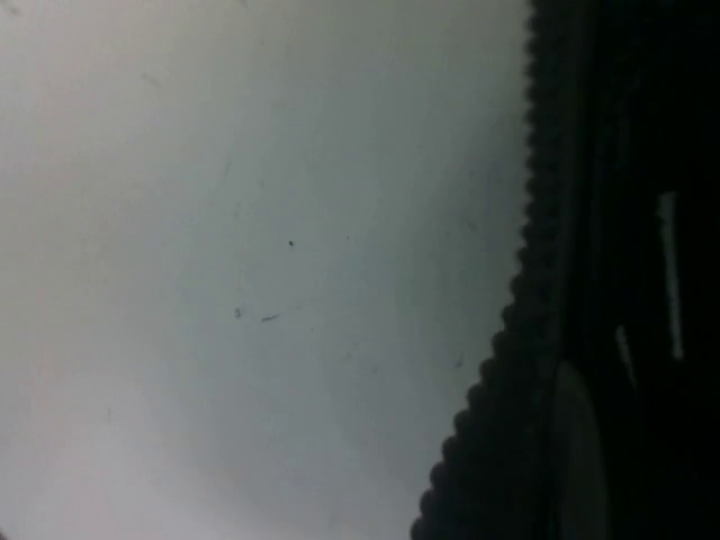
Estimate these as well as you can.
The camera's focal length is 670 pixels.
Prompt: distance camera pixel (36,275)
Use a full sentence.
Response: The depth of pixel (36,275) is 9.9 inches.

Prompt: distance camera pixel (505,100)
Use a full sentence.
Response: The depth of pixel (505,100) is 8.8 inches.

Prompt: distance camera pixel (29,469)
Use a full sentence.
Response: The depth of pixel (29,469) is 10.0 inches.

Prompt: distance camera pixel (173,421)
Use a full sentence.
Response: The depth of pixel (173,421) is 9.7 inches.

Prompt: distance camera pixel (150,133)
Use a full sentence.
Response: The depth of pixel (150,133) is 9.5 inches.

